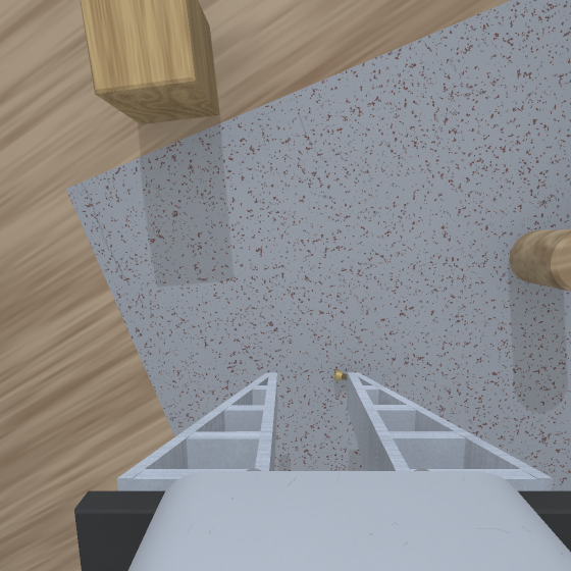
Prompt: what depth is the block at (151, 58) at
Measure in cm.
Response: ~12 centimetres

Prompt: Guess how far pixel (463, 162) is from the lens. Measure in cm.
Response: ~15 centimetres

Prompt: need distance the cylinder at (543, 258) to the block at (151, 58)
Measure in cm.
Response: ~16 centimetres

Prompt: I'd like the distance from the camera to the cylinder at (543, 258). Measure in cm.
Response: ~13 centimetres

